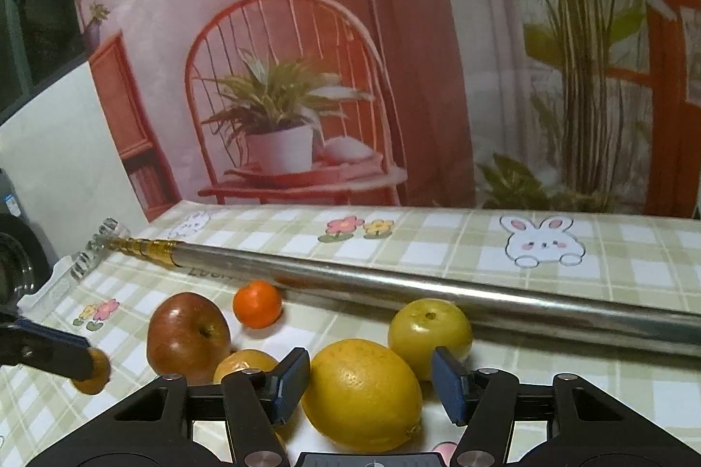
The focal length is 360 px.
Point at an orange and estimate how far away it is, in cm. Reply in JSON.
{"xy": [256, 301], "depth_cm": 26.2}
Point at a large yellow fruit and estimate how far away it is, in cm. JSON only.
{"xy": [361, 400], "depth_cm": 15.1}
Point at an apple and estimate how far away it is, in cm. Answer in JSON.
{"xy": [189, 336], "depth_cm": 20.8}
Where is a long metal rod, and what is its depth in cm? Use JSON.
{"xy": [574, 319], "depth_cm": 18.6}
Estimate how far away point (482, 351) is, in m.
0.21
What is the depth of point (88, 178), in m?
1.06
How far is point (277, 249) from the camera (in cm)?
37.2
